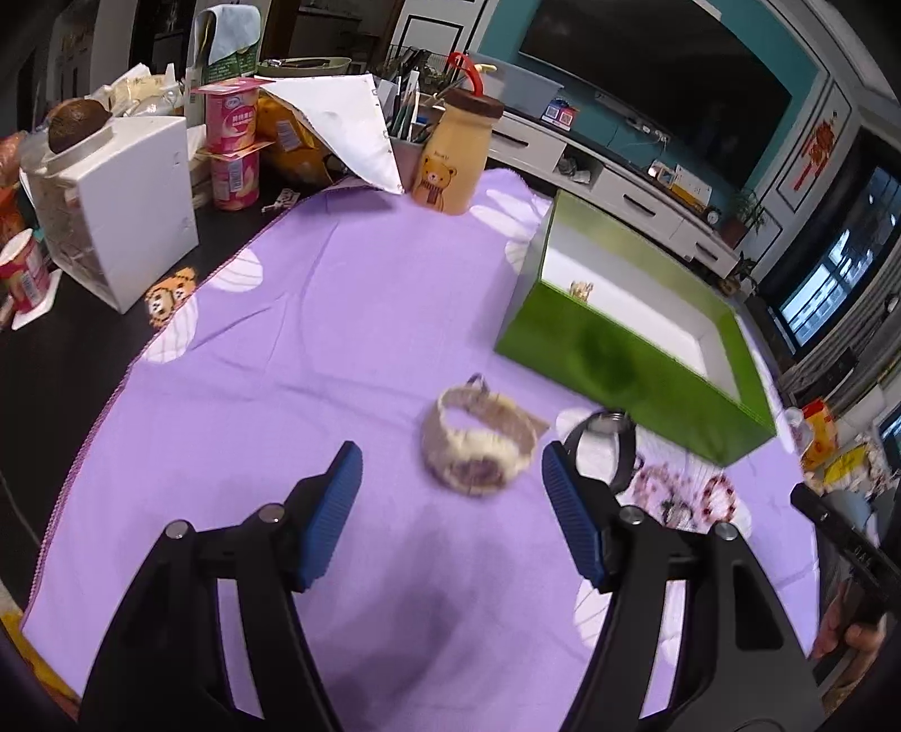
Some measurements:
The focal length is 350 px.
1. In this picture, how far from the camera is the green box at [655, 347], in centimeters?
20.1 cm or so.
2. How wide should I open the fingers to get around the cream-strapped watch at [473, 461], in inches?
About 2.2 in.
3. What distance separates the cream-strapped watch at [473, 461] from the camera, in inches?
6.4 in from the camera.
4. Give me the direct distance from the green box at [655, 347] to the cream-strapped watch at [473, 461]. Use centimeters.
Straight line: 14.2 cm.
